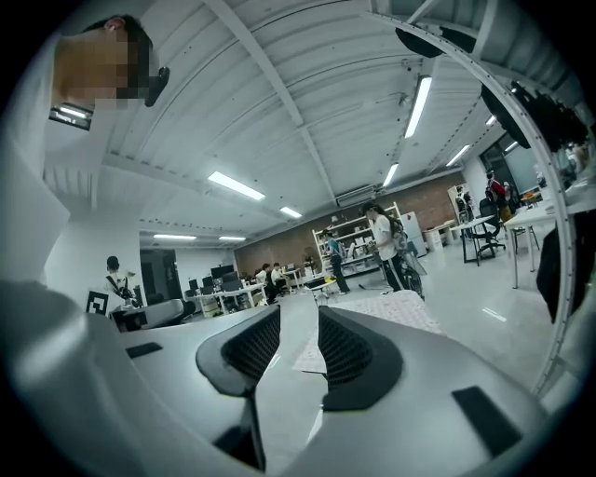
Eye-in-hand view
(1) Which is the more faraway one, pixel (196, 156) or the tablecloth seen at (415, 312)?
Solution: pixel (196, 156)
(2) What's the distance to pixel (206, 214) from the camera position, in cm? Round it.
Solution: 344 cm
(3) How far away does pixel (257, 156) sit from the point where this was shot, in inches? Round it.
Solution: 86 in
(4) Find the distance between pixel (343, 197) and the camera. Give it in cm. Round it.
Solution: 447 cm
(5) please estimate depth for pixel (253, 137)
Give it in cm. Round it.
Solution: 177 cm
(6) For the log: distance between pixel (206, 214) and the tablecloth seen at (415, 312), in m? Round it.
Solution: 4.39 m
